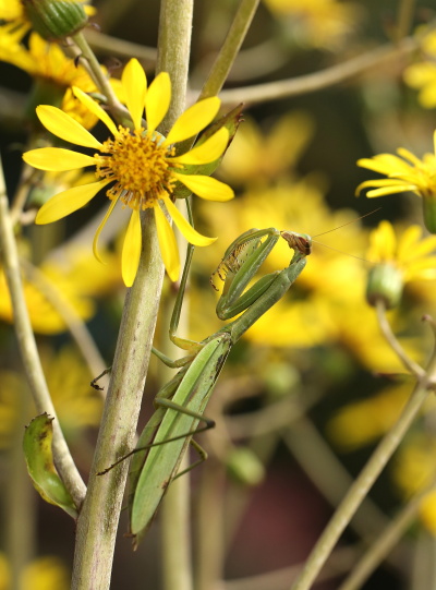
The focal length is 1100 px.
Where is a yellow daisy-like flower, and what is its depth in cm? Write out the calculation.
Location: (136, 166)
Opposite edges: (38, 109), (228, 199)
Apparent size = sqrt((228 - 38)^2 + (199 - 109)^2) = 210 px
True size ≈ 4.6 cm
Depth = focal length * true size / apparent size = 1100 * 4.6 / 210 = 24.1 cm
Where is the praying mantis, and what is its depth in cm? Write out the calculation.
Location: (203, 368)
Opposite edges: (133, 544), (275, 228)
Apparent size = sqrt((275 - 133)^2 + (544 - 228)^2) = 346 px
True size ≈ 8.3 cm
Depth = focal length * true size / apparent size = 1100 * 8.3 / 346 = 26.4 cm
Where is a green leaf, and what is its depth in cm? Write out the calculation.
Location: (45, 465)
Opposite edges: (32, 420), (72, 517)
Apparent size = sqrt((72 - 32)^2 + (517 - 420)^2) = 105 px
True size ≈ 2.3 cm
Depth = focal length * true size / apparent size = 1100 * 2.3 / 105 = 24.1 cm
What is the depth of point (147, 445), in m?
0.24
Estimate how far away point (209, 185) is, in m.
0.23
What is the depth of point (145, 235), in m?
0.24
